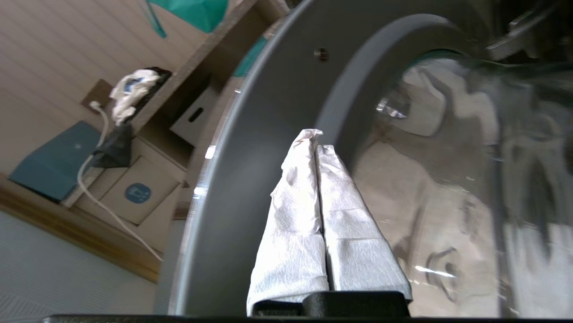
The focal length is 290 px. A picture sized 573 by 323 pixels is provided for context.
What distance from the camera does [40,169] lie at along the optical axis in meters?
1.136

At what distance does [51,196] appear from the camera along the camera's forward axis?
1.177 metres

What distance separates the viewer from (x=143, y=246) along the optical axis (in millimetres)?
1290

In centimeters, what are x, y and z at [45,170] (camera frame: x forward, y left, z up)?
(114.1, 94.3, -1.5)

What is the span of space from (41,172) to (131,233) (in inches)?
16.18

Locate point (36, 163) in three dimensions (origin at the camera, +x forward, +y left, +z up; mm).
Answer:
(1128, 967, 9)

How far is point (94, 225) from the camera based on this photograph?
3.997ft

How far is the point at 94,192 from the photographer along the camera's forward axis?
45.62 inches

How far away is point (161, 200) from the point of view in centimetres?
122.9

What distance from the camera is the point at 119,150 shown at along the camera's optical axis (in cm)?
109.7

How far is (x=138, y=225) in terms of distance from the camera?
4.091 ft

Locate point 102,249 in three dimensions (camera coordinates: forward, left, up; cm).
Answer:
(118.9, 74.9, -33.9)

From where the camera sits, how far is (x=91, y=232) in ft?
3.940
